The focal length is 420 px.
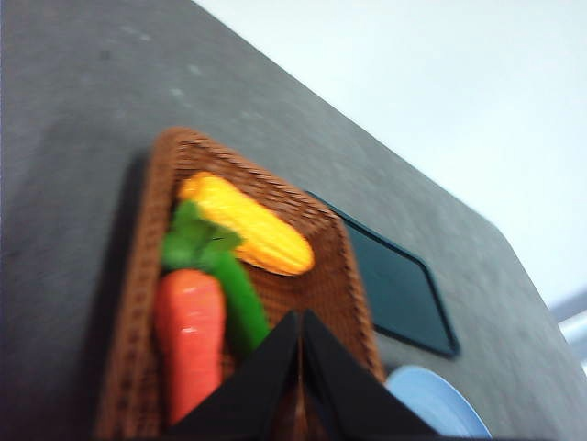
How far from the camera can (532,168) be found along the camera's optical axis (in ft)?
3.40

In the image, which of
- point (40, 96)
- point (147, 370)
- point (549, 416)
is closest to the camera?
point (147, 370)

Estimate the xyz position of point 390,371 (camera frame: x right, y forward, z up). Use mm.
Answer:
(88, 432, -157)

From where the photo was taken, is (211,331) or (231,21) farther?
(231,21)

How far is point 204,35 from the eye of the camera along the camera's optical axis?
613mm

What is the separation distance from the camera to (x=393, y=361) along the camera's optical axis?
0.45 m

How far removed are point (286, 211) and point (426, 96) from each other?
0.58m

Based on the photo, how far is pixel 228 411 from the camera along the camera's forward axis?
0.243ft

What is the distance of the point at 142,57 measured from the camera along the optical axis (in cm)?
46.6

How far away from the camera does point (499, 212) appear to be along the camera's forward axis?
1.14m

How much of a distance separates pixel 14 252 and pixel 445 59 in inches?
30.29

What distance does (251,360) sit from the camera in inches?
3.67

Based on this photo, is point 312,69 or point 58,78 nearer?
point 58,78

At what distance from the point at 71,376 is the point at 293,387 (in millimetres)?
182

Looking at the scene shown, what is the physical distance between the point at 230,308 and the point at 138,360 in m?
0.09

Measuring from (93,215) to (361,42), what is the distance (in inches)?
23.61

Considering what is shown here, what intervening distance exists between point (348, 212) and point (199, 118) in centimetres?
24.1

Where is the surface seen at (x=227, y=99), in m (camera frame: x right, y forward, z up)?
(-0.101, 0.545, 0.157)

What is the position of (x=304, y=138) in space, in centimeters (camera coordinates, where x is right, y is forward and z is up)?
(-0.2, 64.1, 12.6)

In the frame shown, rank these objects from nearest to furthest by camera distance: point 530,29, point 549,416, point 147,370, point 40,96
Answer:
point 147,370, point 40,96, point 549,416, point 530,29

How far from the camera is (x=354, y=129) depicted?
0.85 meters

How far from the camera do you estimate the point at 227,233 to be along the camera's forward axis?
27.3 cm

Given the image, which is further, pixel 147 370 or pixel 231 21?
pixel 231 21
